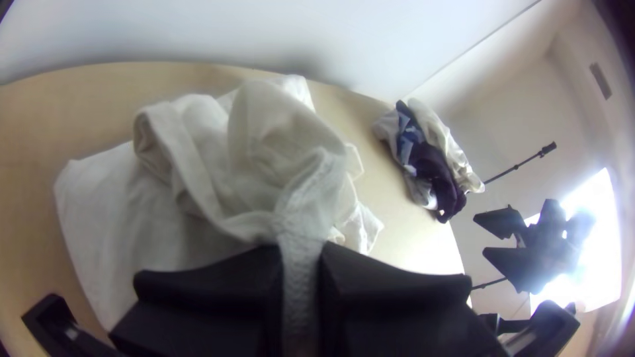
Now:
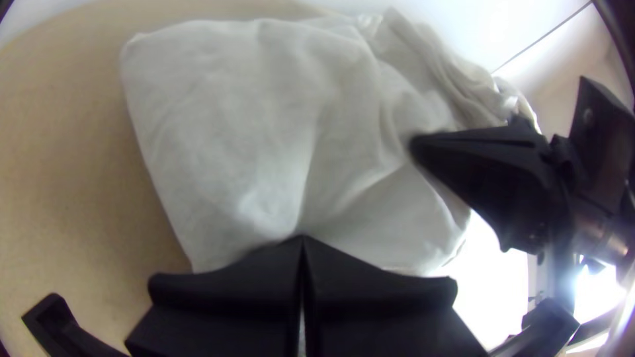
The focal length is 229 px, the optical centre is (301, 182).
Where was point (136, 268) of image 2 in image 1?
[124, 294]
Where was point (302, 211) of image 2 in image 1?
[214, 252]
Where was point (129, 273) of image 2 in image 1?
[121, 297]
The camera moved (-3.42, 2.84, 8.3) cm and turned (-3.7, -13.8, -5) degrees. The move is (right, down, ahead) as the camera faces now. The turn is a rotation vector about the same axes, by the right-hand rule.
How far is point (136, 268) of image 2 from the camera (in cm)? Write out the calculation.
Match in image 1: (124, 294)
Lens distortion: too large to triangulate
Depth by eye ≈ 9.6 cm
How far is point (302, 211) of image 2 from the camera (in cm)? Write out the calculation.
Match in image 1: (214, 252)
Lens distortion: too large to triangulate
Depth by eye ≈ 11.4 cm
